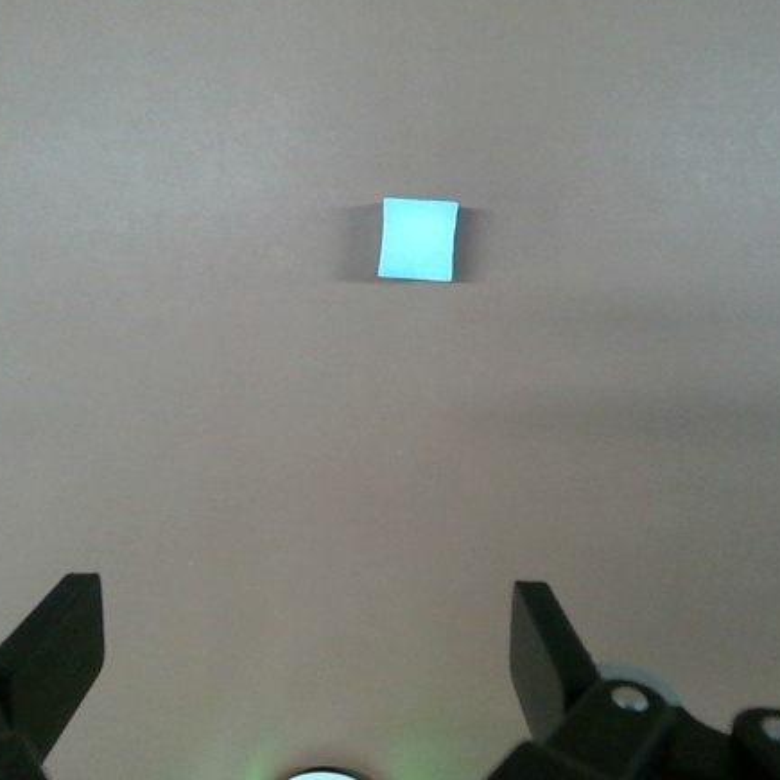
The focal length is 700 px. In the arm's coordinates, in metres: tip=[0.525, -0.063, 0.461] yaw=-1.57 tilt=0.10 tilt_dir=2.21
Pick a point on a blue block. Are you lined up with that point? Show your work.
Blue block: pixel (420, 228)
Going straight down, the gripper lands at: (380, 351)
Error right in the image: about 0.036 m
Error up in the image: about 0.105 m
Image right, in the arm's axes = (cos(yaw), sin(yaw)) = (cos(-1.57), sin(-1.57)) = (0.001, -1.000)
Image up, in the arm's axes = (-sin(yaw), cos(yaw)) = (1.000, 0.001)
Move = error right * image right + error up * image up = 0.036 * (0.001, -1.000) + 0.105 * (1.000, 0.001) = (0.105, -0.036) m
New position = tip + move = (0.525, -0.063) + (0.105, -0.036) = (0.630, -0.099) m
Distance to move = sqrt(0.105^2 + (-0.036)^2) = 0.111 m
Lined up (within 0.02 m)? 0.111 >= 0.02, so no
